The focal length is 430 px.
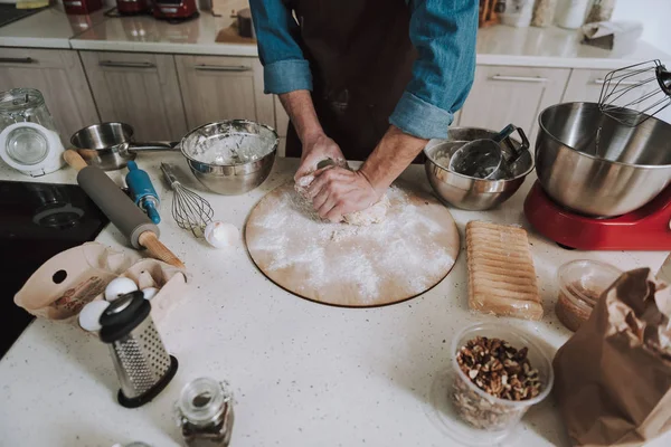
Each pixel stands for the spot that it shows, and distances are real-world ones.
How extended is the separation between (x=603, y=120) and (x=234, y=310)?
0.86m

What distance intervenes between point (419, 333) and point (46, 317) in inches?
24.3

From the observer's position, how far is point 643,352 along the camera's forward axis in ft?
1.62

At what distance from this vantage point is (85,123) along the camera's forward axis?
7.43ft

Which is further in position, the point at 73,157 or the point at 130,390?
the point at 73,157

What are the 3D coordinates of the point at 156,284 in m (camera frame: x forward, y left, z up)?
(0.77, 0.32, -0.11)

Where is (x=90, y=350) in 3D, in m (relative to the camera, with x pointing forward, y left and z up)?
(0.70, 0.39, -0.20)

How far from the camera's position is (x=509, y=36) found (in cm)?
212

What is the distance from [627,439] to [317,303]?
0.48 m

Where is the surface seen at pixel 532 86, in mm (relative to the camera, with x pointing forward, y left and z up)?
(2008, -914, 635)

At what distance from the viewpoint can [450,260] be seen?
0.88m

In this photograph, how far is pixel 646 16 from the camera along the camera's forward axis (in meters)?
2.23

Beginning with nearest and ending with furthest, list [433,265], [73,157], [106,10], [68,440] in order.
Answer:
1. [68,440]
2. [433,265]
3. [73,157]
4. [106,10]

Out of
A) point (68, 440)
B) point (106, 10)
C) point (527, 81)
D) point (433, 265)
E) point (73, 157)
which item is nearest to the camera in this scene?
point (68, 440)

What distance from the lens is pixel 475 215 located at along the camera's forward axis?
1.01 meters

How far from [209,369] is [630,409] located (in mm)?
570

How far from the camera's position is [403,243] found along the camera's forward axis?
0.92 meters

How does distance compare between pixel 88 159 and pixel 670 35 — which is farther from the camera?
pixel 670 35

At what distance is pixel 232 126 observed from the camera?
3.76 ft

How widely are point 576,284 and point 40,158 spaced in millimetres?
1236

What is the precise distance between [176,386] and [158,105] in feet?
6.23

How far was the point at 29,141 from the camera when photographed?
1077mm

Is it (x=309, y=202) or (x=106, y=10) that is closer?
(x=309, y=202)
